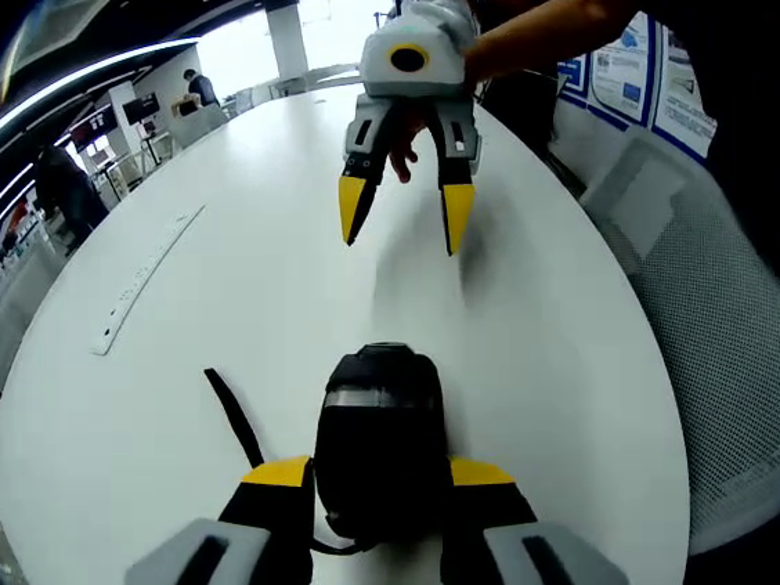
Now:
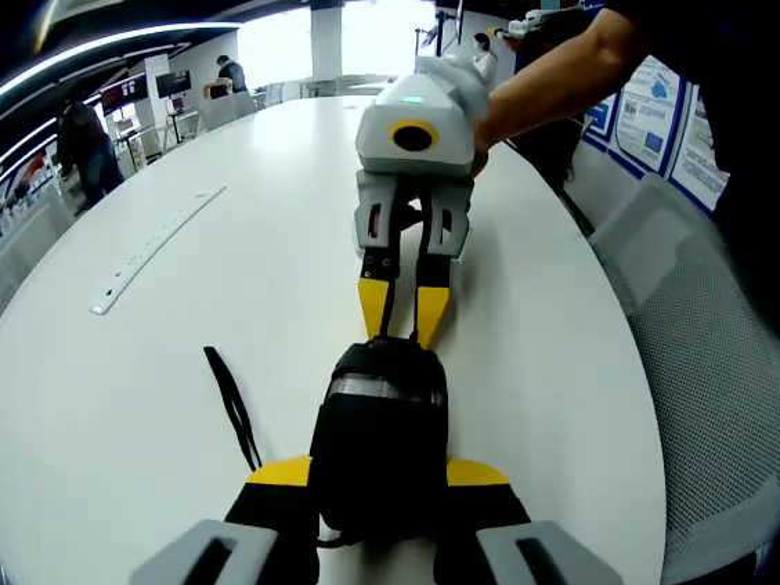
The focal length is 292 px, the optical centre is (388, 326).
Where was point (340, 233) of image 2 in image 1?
[328, 224]
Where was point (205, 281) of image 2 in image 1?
[197, 301]
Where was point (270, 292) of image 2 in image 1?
[261, 303]
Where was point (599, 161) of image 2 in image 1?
[580, 117]
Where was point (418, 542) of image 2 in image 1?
[437, 540]
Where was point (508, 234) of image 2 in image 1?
[497, 205]
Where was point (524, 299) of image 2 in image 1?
[522, 271]
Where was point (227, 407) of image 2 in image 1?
[233, 426]
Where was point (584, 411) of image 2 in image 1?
[597, 382]
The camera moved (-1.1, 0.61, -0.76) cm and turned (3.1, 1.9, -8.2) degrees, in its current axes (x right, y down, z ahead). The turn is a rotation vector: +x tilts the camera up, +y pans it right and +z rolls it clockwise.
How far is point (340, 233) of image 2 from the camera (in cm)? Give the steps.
Same point in image 1: (328, 224)
Lens distortion: small
Without the rotation = (328, 224) rotated by (-3.1, -1.9, 8.2) degrees = (333, 233)
Disparity in x = 333 - 340 = -7 px, too small to triangulate
Estimated depth: about 30.9 cm
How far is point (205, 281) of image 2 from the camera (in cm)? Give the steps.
Same point in image 1: (197, 301)
Lens distortion: too large to triangulate
Estimated depth: about 25.4 cm
